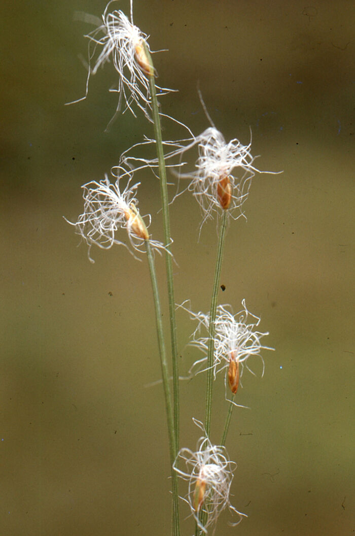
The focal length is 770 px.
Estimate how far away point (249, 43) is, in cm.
15.3
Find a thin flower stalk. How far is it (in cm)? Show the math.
Position in the image: (167, 243)
Endpoints: (147, 50), (176, 449)
Size in the image = √((176 − 147)² + (449 − 50)²) = 400 px
True size ≈ 6.1 cm
Distance = focal length × true size ÷ size in the image = 770 × 6.1 ÷ 400 = 11.7 cm
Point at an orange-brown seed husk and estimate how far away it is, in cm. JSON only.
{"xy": [233, 374], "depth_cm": 12.3}
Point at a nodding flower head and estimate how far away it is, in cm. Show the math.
Position in the image: (206, 480)
Endpoints: (194, 419), (213, 524)
Size in the image = √((213 − 194)² + (524 − 419)²) = 107 px
True size ≈ 1.7 cm
Distance = focal length × true size ÷ size in the image = 770 × 1.7 ÷ 107 = 12.2 cm
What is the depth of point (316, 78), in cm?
15.3
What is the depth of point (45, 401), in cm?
16.0
